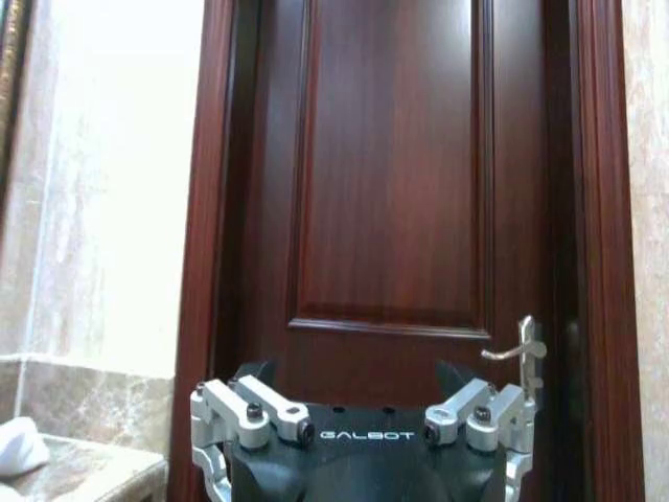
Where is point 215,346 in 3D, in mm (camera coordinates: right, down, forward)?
(-243, 137, 665)

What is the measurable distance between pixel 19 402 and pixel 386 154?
85.8 cm

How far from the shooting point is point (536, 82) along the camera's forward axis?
2.351ft

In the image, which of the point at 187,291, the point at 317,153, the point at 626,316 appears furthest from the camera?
the point at 317,153

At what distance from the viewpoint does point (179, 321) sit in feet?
2.163

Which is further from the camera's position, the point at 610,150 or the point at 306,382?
the point at 306,382

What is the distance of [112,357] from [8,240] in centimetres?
28.1

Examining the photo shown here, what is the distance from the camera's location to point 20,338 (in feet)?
2.335

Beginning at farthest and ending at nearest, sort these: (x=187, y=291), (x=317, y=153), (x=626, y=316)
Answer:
(x=317, y=153), (x=187, y=291), (x=626, y=316)

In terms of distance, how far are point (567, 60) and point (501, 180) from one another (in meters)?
0.197

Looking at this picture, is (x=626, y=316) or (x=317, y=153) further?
(x=317, y=153)

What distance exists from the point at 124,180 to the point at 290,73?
1.352 ft

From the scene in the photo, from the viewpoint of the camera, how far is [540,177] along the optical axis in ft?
2.278

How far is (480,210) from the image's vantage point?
0.710m

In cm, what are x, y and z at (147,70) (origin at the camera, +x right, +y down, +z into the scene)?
(-43.4, -31.0, 76.3)

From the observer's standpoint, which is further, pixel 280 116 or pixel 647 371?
pixel 280 116

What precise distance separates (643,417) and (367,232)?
0.525 meters

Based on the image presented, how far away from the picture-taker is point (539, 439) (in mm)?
624

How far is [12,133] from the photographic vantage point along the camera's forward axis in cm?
67.4

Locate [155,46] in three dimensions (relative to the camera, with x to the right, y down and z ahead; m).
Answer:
(-0.420, -0.353, 0.768)

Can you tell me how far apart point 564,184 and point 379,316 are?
39.7 centimetres

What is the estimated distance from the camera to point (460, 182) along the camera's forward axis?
72.4cm

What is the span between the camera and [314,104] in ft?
2.608
